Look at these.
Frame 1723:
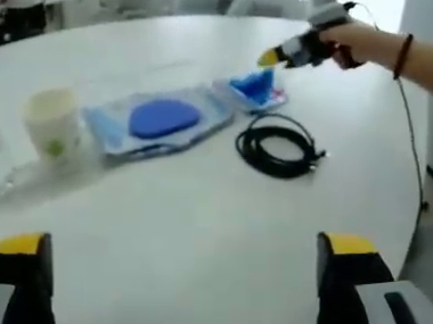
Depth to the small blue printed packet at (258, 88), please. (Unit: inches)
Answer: 17.1 in
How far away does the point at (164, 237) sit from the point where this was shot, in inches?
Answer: 8.3 in
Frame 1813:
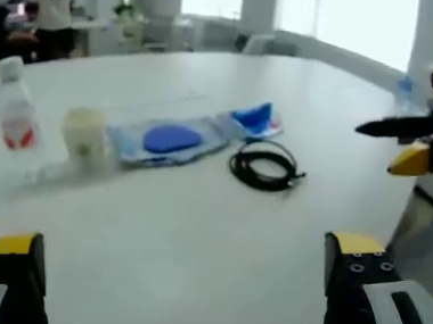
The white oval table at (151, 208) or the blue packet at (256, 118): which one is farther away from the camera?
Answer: the blue packet
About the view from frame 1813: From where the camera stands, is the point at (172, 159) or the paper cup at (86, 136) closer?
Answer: the paper cup at (86, 136)
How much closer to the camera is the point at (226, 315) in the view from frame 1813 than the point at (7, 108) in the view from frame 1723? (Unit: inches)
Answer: 4.3 in
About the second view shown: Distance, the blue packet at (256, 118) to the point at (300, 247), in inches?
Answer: 12.4 in
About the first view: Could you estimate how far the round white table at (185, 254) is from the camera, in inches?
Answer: 8.0 in
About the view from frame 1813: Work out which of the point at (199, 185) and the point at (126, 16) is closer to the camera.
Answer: the point at (199, 185)
